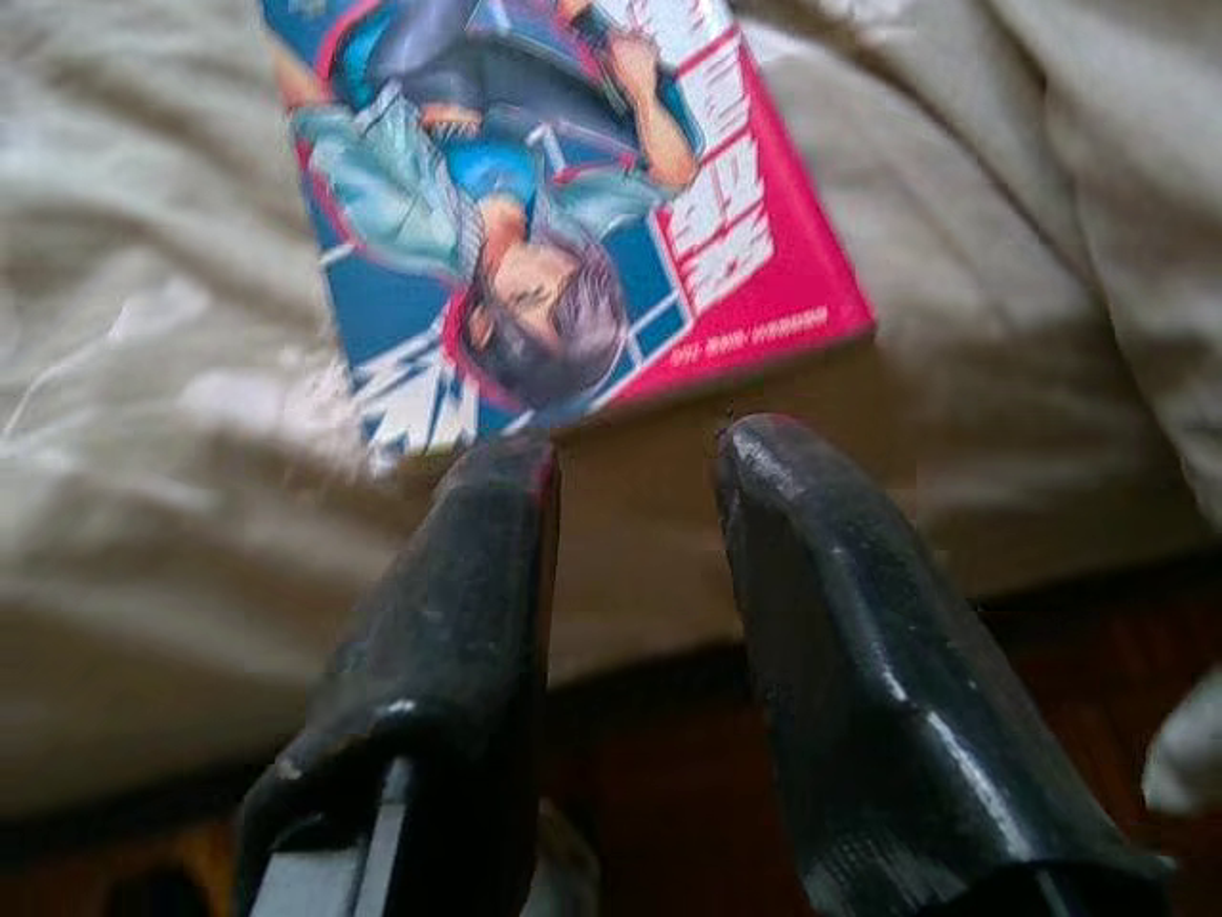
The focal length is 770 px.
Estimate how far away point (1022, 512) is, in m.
0.248
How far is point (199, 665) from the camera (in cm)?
23.5
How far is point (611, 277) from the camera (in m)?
0.217
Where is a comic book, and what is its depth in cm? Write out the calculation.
Location: (569, 224)
Edges: (318, 235), (781, 126)
Size in pixels = √((781 − 318)² + (235 − 126)²) = 476 px
Physical size ≈ 14.3 cm
Distance = focal length × physical size / size in pixels = 770 × 14.3 / 476 = 23.1 cm
